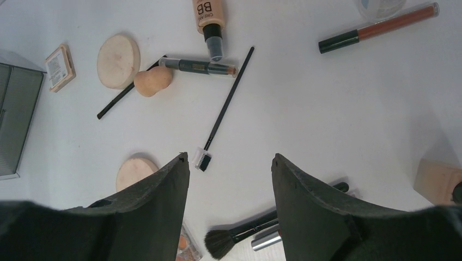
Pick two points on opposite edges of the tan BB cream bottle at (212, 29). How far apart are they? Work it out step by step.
Physical span: about 3.3 cm
Edge pixels: (198, 32), (224, 27)
Span in the image = sqrt((224 - 198)^2 + (32 - 27)^2) = 26 px
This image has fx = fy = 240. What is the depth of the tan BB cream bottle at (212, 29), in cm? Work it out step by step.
Depth = focal length * physical span / span in the image = 240 * 3.3 / 26 = 30.5 cm
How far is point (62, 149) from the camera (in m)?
0.459
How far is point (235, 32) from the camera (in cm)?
30.6
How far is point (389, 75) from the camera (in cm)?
23.4
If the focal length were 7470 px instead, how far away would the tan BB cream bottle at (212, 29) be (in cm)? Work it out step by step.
Depth = focal length * physical span / span in the image = 7470 * 3.3 / 26 = 948.1 cm
